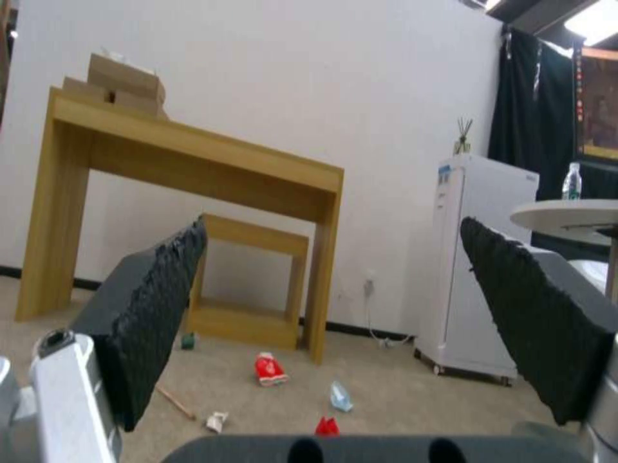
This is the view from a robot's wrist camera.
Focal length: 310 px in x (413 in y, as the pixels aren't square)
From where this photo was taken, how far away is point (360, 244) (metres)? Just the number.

2.24

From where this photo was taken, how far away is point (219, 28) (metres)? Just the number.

1.99

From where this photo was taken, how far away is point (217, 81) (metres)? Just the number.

2.00

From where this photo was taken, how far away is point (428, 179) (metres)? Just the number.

2.35

